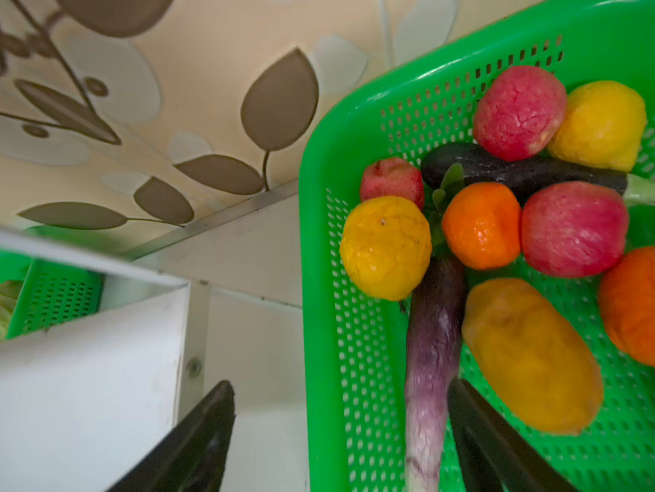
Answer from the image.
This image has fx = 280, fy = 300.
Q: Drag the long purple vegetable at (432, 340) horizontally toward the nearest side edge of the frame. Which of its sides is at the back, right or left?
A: left
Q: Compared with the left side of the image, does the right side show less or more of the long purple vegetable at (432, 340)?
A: more
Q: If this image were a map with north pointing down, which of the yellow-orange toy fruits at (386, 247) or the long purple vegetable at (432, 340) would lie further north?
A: the long purple vegetable
